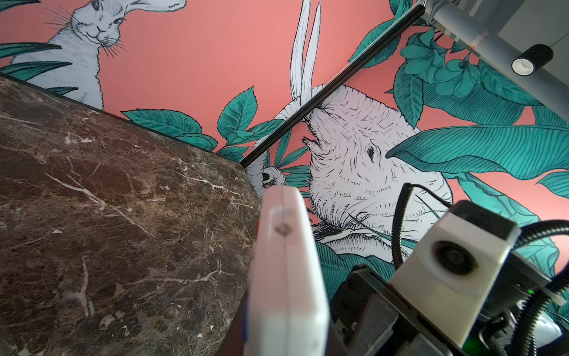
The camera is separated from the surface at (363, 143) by 32.6 inches.
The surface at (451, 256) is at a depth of 4.8 inches.
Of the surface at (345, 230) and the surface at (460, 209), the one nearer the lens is the surface at (460, 209).
